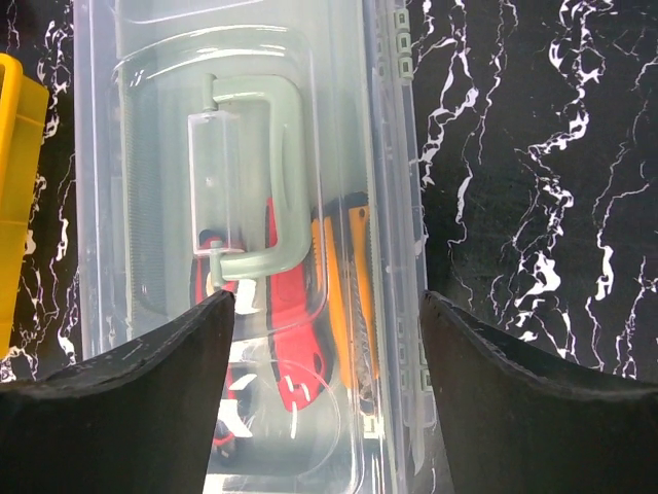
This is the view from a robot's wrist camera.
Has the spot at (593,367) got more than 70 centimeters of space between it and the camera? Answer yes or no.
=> no
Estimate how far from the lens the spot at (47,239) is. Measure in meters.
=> 0.498 meters.
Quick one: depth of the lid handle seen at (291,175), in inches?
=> Its depth is about 8.7 inches.
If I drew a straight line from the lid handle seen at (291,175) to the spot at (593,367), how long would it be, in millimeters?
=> Close to 348 millimeters.
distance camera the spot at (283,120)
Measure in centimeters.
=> It's about 22.2 centimeters away.
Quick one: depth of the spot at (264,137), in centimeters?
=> 22.5 centimeters from the camera.
